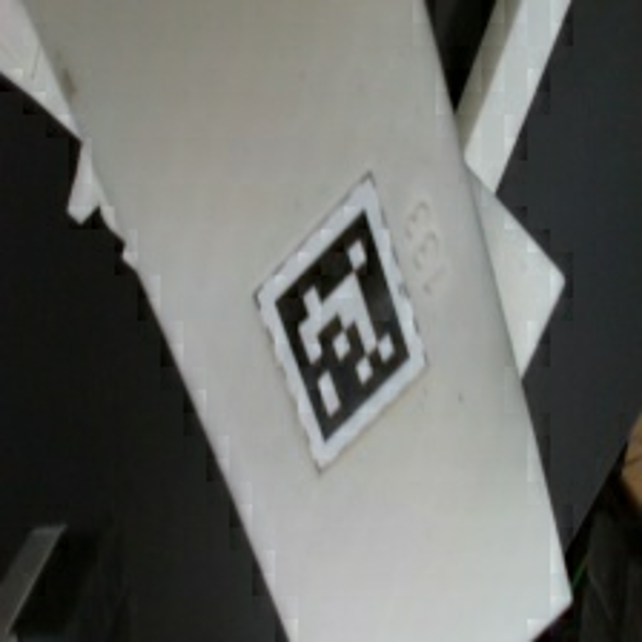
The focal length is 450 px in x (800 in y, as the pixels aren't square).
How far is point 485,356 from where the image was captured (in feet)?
0.294

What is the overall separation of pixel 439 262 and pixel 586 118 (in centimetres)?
22.1

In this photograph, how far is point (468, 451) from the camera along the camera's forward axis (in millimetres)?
93

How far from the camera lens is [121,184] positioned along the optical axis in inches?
3.05

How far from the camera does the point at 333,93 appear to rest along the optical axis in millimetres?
78

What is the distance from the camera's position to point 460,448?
0.093 metres

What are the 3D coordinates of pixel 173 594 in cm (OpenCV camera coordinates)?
(-9.8, 10.1, 29.1)

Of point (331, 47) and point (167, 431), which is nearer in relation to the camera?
point (331, 47)

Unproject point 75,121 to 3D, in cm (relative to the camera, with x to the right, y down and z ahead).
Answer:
(-4.1, -1.8, 7.5)

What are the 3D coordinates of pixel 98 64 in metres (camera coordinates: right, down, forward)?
(-0.037, -0.023, 0.074)

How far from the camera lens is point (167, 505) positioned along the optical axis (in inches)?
11.00

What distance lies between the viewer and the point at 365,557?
3.73 inches

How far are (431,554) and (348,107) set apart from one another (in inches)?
2.17

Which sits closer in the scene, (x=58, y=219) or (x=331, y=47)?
(x=331, y=47)

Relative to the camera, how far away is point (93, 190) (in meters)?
0.118

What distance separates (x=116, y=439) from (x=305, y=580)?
0.211m

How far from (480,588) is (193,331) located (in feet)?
0.224

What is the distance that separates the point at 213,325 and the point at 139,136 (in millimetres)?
22

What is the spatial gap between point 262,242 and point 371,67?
1.01 inches

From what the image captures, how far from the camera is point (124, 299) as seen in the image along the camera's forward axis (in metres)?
0.254
